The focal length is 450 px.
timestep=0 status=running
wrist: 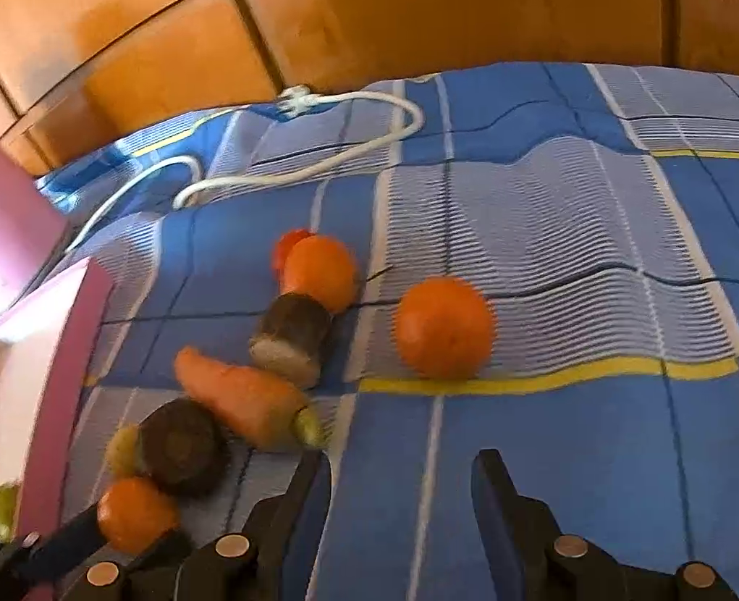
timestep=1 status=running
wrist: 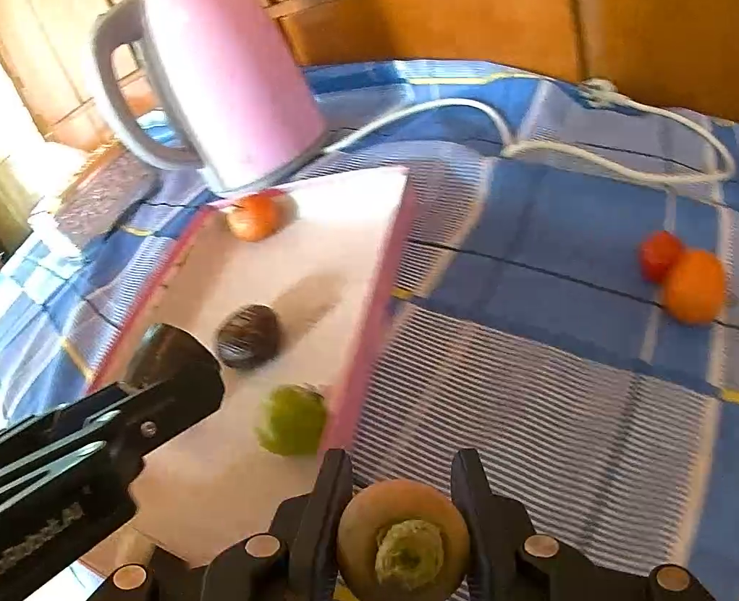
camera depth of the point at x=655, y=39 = 11.9 inches
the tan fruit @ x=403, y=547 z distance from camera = 3.1 inches
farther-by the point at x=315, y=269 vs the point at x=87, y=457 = 8.7 inches
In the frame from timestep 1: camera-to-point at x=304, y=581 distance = 2.6 inches
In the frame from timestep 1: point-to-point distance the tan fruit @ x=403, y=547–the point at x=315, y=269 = 9.2 inches
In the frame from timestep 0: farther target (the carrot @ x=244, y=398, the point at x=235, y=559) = The carrot @ x=244, y=398
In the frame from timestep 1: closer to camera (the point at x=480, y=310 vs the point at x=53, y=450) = The point at x=53, y=450
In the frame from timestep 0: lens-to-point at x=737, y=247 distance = 6.4 inches
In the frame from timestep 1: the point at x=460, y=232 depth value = 11.3 inches
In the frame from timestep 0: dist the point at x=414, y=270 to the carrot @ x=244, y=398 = 4.0 inches
